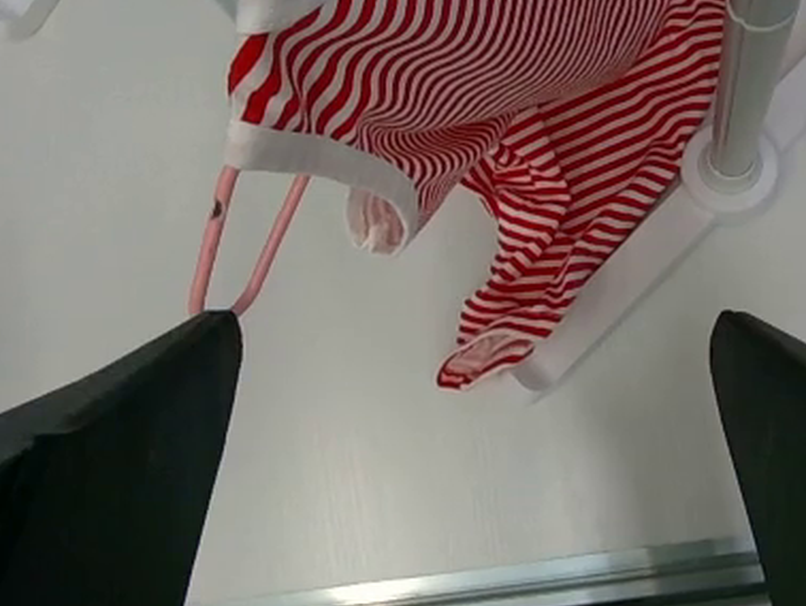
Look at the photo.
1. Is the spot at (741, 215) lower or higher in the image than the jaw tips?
higher
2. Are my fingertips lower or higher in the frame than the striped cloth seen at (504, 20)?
lower
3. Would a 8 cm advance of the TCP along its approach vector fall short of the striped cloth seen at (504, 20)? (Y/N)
Y
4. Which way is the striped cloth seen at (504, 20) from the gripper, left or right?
right
